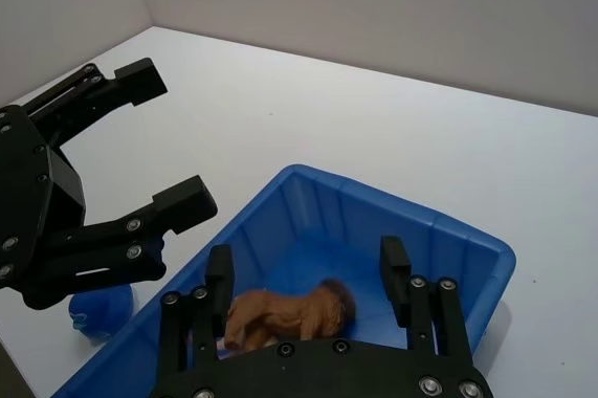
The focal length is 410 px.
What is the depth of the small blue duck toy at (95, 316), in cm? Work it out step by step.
Actual size ≈ 4.6 cm
Endpoints: (72, 321), (133, 310)
Apparent size = sqrt((133 - 72)^2 + (321 - 310)^2) = 62 px
Depth = focal length * actual size / apparent size = 410 * 4.6 / 62 = 30.4 cm
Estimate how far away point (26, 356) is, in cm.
33.8
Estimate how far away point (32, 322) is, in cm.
36.2
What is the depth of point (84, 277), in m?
0.14
